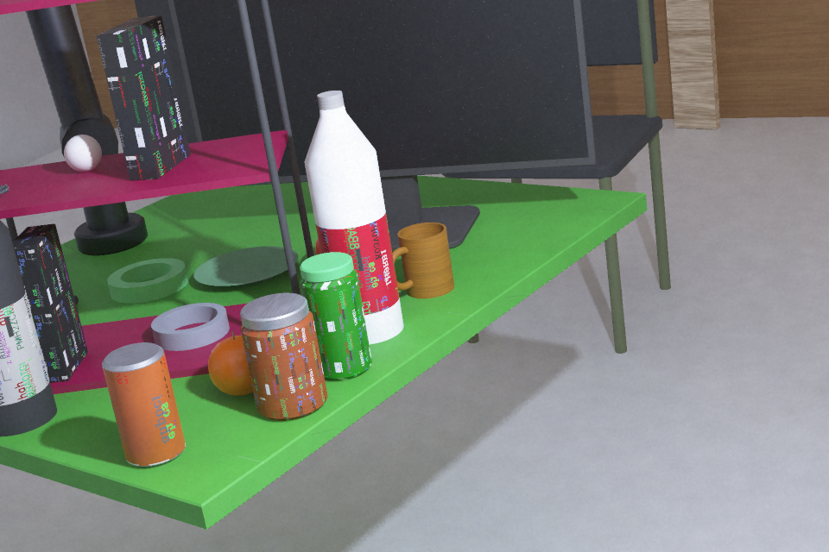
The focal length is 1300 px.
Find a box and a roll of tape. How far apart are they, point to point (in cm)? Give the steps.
Box: pixel (144, 97), depth ≈ 153.8 cm
Roll of tape: pixel (193, 335), depth ≈ 166.0 cm
Difference across the image ≈ 28.9 cm
Depth difference = 166.0 - 153.8 = 12.2 cm
Total distance = √(difference across the image² + depth difference²) = √(28.9² + 12.2²) = 31.4 cm
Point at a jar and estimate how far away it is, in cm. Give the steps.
Location: (283, 356)
Edges: (271, 295), (295, 418)
Size in pixels = √((295 - 271)² + (418 - 295)²) = 125 px
Actual size ≈ 14.1 cm
Depth = focal length × actual size / size in pixels = 1300 × 14.1 / 125 = 146.6 cm
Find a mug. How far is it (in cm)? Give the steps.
Location: (425, 260)
Edges: (417, 224), (427, 298)
Size in pixels = √((427 - 417)² + (298 - 224)²) = 75 px
Actual size ≈ 10.5 cm
Depth = focal length × actual size / size in pixels = 1300 × 10.5 / 75 = 182.0 cm
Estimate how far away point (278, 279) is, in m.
1.886
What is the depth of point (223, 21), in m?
1.938
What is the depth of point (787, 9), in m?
4.496
